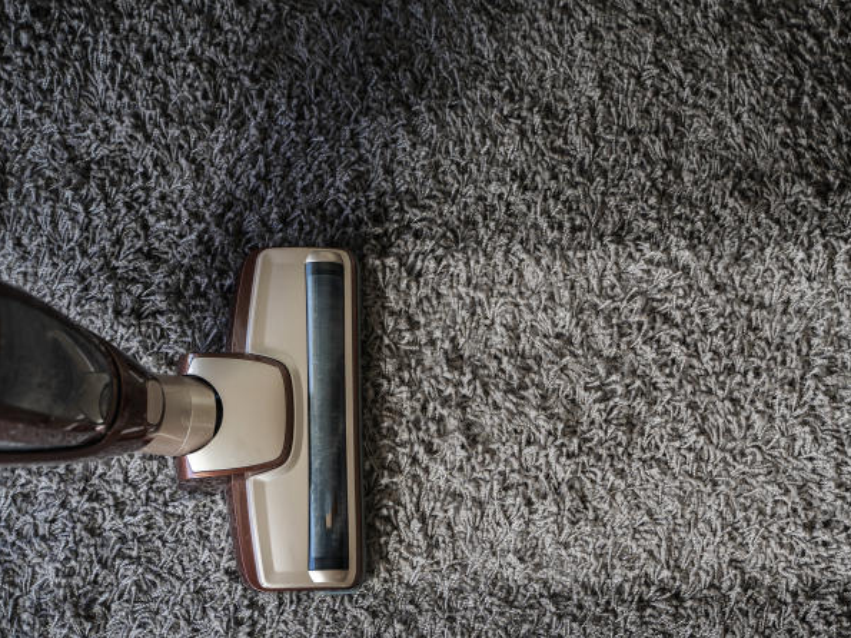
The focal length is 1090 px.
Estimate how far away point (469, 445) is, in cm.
83.7
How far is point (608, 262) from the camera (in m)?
0.838
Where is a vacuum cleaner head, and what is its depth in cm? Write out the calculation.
Location: (318, 409)
Edges: (289, 249), (292, 587)
Apparent span = √((292 - 289)² + (587 - 249)²) = 338 px
Actual span ≈ 24.5 cm
Depth = focal length · actual span / apparent span = 1090 · 24.5 / 338 = 79.0 cm
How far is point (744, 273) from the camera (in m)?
0.835
